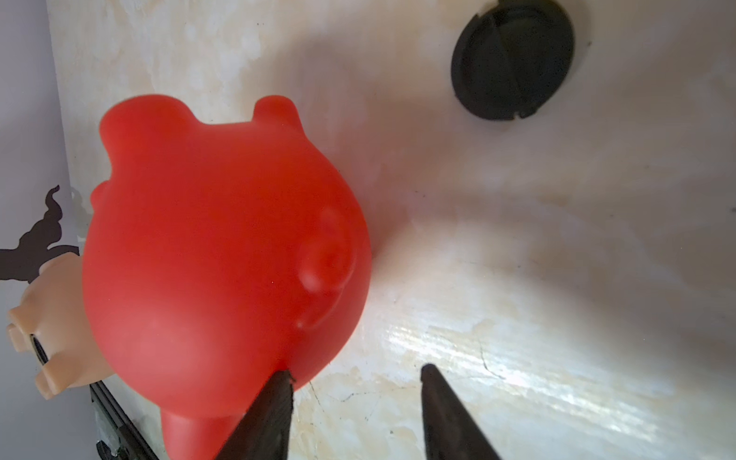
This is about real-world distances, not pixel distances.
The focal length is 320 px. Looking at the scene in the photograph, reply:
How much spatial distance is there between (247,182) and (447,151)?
0.08 meters

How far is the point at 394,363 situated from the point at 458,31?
5.58 inches

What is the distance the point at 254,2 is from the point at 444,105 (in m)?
0.14

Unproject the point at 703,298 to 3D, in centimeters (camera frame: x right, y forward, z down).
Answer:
(9.4, 9.4, 1.8)

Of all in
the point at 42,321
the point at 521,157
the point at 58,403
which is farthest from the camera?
the point at 58,403

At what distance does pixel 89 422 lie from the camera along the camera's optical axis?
63.5cm

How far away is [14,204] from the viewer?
0.51m

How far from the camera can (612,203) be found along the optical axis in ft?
0.33

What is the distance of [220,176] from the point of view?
86 millimetres

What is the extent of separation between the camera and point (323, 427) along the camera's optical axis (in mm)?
204

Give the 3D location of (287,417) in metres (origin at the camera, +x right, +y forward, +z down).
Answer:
(-0.023, 0.091, 0.049)

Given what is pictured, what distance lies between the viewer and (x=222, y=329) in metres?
0.08

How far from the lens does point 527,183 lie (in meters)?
0.11

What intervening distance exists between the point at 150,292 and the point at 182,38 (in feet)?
0.78

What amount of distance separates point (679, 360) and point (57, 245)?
31.71 inches

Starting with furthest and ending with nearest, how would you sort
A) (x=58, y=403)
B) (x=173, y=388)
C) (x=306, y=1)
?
(x=58, y=403) > (x=306, y=1) > (x=173, y=388)

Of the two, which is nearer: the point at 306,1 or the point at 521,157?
the point at 521,157

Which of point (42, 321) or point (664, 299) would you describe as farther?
point (42, 321)

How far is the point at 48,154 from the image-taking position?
1.734 ft

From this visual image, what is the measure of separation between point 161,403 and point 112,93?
0.39 metres

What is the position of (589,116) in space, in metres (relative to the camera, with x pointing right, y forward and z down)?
(0.070, 0.100, -0.034)

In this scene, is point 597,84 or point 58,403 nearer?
point 597,84

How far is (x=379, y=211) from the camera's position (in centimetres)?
15.2
